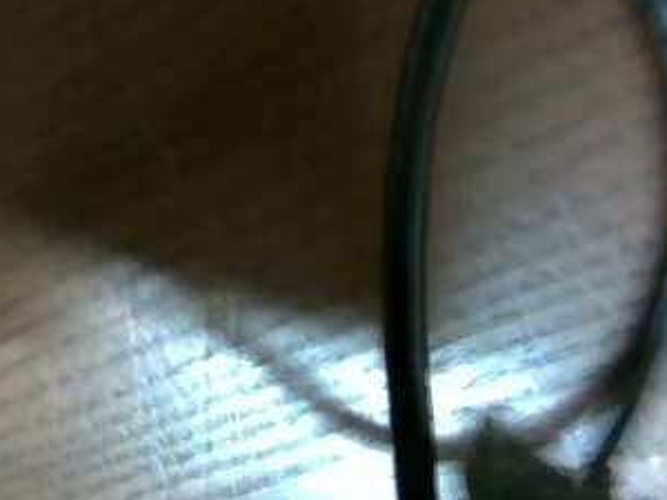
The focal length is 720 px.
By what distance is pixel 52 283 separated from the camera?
0.356 feet

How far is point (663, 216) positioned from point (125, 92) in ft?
0.25

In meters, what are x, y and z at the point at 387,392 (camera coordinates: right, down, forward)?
(0.008, 0.022, 0.117)

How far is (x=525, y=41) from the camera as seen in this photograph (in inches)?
3.96

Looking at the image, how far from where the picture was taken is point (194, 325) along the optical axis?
0.367ft

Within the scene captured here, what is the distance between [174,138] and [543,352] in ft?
0.21

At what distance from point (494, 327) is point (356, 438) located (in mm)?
28

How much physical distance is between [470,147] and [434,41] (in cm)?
1.6

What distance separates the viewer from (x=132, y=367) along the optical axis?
0.11 meters

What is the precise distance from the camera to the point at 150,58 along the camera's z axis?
0.10m

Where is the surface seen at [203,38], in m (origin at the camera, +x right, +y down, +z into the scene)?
(-0.018, -0.029, 0.098)

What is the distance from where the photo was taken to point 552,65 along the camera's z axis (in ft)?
0.33

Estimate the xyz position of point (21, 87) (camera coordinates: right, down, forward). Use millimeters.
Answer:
(-45, -24, 98)

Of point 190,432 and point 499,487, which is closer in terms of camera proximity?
point 499,487

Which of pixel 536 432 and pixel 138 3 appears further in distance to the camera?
pixel 536 432

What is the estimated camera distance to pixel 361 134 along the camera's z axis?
0.10m

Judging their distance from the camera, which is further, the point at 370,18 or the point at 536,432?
the point at 536,432

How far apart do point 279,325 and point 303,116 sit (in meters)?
0.03

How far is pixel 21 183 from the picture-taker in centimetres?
10.3

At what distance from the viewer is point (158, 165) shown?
0.10 metres
